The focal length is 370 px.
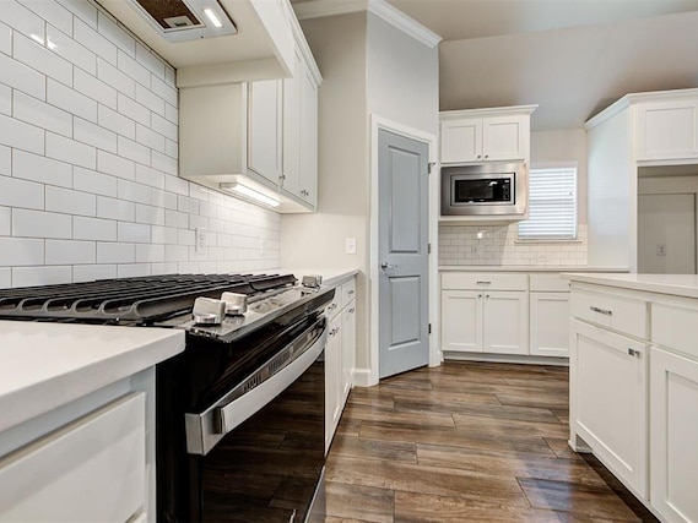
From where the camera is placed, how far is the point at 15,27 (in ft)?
3.04

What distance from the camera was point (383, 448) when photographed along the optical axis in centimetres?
185

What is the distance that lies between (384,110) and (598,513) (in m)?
2.69

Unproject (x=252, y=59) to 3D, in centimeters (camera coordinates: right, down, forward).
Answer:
(-39, -80, 146)

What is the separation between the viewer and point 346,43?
9.22ft

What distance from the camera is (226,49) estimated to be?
4.53ft

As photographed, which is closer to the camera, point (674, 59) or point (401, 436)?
point (401, 436)

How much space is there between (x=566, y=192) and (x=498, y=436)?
308cm

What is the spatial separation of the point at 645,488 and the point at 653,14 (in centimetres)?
353

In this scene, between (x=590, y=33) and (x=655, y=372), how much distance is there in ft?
10.6

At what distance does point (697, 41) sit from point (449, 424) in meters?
3.91

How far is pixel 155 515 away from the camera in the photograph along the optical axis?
0.49 m

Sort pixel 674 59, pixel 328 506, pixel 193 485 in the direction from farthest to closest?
1. pixel 674 59
2. pixel 328 506
3. pixel 193 485

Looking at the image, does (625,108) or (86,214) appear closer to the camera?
(86,214)

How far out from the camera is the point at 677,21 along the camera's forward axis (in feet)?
10.2

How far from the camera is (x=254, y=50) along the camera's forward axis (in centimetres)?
139

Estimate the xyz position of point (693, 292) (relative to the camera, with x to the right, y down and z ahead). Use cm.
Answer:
(100, 9, 109)

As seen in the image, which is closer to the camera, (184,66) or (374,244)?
(184,66)

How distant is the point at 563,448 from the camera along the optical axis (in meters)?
1.87

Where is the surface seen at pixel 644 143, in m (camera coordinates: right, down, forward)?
(2.64, -1.05, 3.34)

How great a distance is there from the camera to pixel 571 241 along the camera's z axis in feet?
13.2

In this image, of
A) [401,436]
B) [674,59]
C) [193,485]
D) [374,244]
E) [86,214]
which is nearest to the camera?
[193,485]

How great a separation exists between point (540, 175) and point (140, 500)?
4519mm
